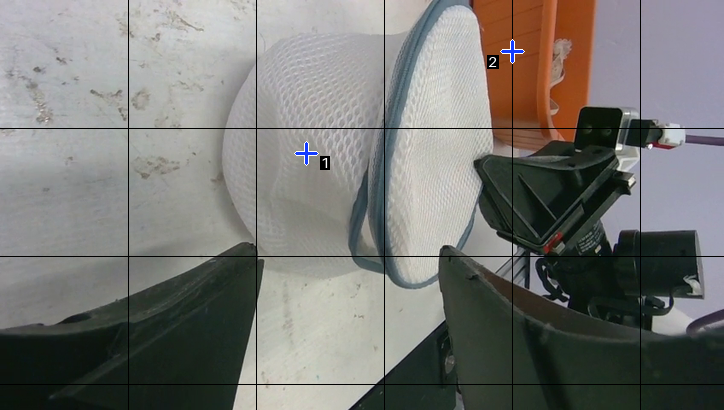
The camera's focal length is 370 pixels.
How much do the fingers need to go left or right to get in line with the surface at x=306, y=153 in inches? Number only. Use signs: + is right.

-0.7

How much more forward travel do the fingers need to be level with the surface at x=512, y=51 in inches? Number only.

12.3

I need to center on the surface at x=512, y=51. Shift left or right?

right

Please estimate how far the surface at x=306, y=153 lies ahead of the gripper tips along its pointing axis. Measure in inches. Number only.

1.6

